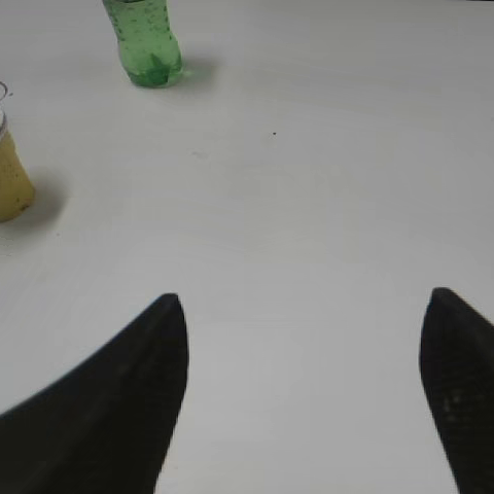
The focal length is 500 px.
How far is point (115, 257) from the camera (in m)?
0.396
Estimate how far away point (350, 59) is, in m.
0.551
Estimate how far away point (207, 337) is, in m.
0.355
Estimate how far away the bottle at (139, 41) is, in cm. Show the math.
Physical span ≈ 5.2 cm
Edges: (118, 47), (172, 33)
Apparent span = √((172 - 118)² + (47 - 33)²) = 56 px
Depth = focal length · physical span / apparent span = 500 · 5.2 / 56 = 46.4 cm
